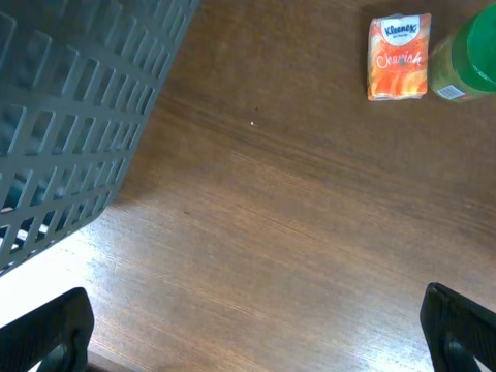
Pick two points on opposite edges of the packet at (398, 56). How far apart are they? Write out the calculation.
True size ≈ 5.3 cm
Opposite edges: (369, 56), (427, 56)
Apparent size = 427 - 369 = 58 px
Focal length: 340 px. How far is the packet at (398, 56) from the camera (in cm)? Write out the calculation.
Distance from the camera = focal length · true size / apparent size = 340 · 5.3 / 58 = 31.1 cm
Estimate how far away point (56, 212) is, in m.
0.25
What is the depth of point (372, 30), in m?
0.32
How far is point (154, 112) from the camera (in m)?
0.37
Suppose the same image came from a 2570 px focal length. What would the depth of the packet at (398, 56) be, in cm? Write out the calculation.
Distance from the camera = focal length · true size / apparent size = 2570 · 5.3 / 58 = 234.8 cm
